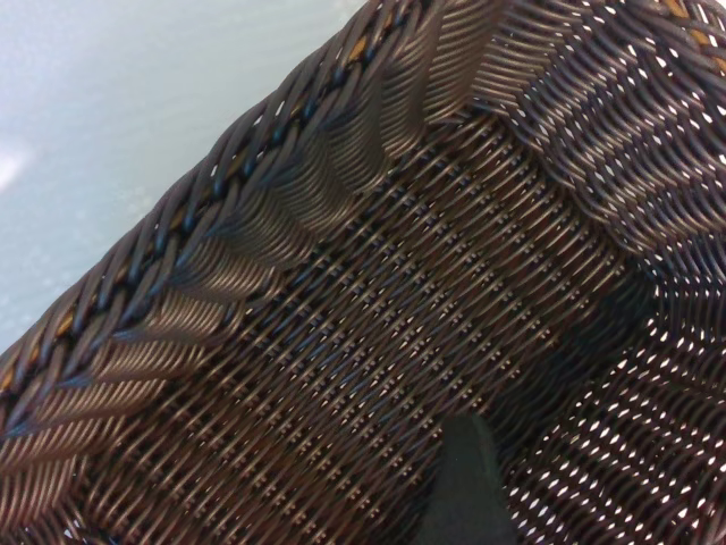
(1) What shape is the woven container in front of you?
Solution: It looks roughly rectangular, with raised sides.
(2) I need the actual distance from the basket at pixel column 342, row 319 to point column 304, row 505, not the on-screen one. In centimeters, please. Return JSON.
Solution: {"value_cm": 9.2}
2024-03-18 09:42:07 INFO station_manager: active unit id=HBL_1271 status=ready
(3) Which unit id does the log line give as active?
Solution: HBL_1271
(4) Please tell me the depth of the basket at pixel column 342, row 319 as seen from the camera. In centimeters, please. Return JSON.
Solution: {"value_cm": 27.7}
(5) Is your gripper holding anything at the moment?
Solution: No, nothing visible.
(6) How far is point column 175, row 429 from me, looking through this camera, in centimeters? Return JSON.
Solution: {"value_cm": 27.0}
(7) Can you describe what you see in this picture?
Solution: I see an empty dark brown woven basket on a pale surface, with a dark gripper finger poking in at the bottom edge.
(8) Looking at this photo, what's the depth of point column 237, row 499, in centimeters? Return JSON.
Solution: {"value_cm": 27.8}
